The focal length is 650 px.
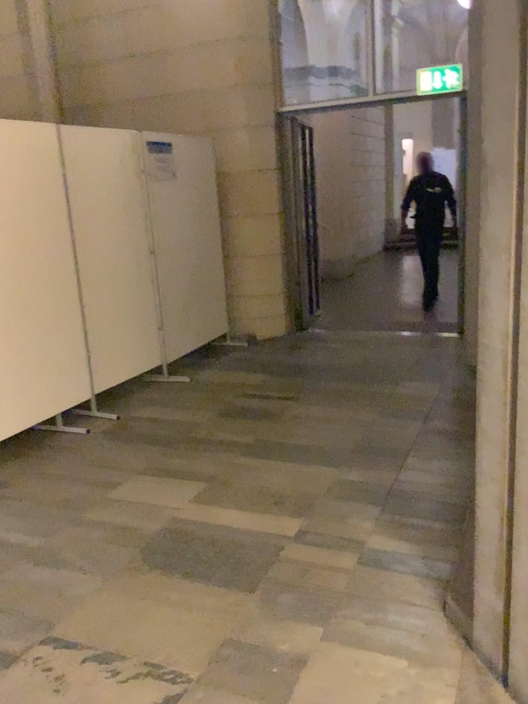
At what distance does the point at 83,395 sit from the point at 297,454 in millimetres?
1685

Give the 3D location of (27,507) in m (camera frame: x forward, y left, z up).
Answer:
(3.18, 1.16, -0.76)

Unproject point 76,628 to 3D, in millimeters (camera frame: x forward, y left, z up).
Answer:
(2268, 651, -961)

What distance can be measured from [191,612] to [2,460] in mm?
1904

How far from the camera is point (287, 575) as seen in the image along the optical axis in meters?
2.52

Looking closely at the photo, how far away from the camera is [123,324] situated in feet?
16.1

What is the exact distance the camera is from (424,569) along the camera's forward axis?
8.20 feet

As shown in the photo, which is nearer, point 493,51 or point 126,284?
point 493,51

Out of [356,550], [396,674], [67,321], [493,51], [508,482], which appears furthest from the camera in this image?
[67,321]

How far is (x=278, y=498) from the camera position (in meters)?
3.15

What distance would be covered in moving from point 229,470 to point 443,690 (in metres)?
1.77

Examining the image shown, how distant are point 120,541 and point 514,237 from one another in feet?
6.72

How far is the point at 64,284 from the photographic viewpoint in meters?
4.25

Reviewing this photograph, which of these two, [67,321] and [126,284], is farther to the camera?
[126,284]

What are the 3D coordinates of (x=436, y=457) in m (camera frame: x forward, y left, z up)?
(3.47, -0.91, -0.56)

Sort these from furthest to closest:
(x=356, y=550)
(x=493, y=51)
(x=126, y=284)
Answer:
(x=126, y=284) → (x=356, y=550) → (x=493, y=51)

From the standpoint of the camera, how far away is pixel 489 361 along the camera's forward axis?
1768 mm

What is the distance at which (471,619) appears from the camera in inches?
80.0

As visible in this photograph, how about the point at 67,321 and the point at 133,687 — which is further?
the point at 67,321

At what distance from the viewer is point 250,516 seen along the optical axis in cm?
299

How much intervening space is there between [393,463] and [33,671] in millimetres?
2010

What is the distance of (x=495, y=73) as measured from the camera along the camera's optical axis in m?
1.59

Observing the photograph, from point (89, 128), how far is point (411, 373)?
292cm
